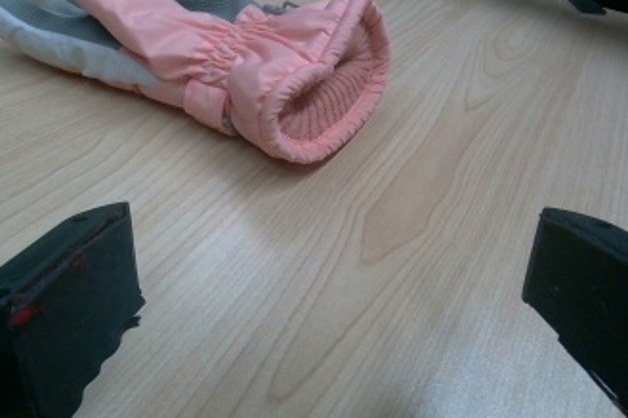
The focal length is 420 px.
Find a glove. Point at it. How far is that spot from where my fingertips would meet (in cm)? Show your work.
Where the fingertips would meet: at (327, 236), depth ~ 11.4 cm
Glove: at (275, 79), depth ~ 15.5 cm
Forward = object depth - fingertip depth = 15.5 - 11.4 = 4.1 cm
Right of the fingertips ~ -1.6 cm
Down from the fingertips ~ -5.6 cm
Distance = sqrt(forward**2 + right**2 + down**2) = sqrt(4.1**2 + (-1.6)**2 + (-5.6)**2) = 7.1 cm
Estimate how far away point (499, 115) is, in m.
0.228
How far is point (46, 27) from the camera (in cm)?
20.9
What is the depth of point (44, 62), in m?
0.219
